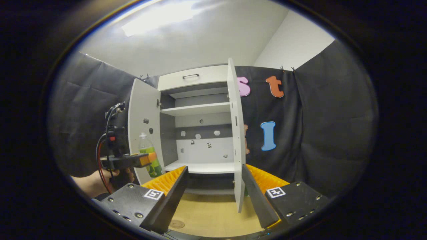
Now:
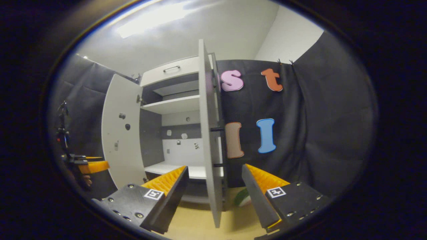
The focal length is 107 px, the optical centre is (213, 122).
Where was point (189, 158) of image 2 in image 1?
[203, 156]
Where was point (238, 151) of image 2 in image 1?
[245, 149]
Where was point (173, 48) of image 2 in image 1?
[178, 48]
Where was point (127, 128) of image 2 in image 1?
[151, 132]
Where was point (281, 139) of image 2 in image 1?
[281, 139]
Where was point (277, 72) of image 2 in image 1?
[280, 79]
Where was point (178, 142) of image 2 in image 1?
[192, 142]
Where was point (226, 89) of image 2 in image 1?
hidden
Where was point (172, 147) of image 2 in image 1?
[186, 147]
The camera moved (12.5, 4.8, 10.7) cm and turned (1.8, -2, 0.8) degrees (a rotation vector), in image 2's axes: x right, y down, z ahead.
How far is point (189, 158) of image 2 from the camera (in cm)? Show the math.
Same point in image 1: (203, 156)
Lens distortion: too large to triangulate
Depth by eye ≈ 74.5 cm
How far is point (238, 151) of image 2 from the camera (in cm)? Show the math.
Same point in image 1: (245, 149)
Lens distortion: too large to triangulate
Depth by eye ≈ 80.7 cm
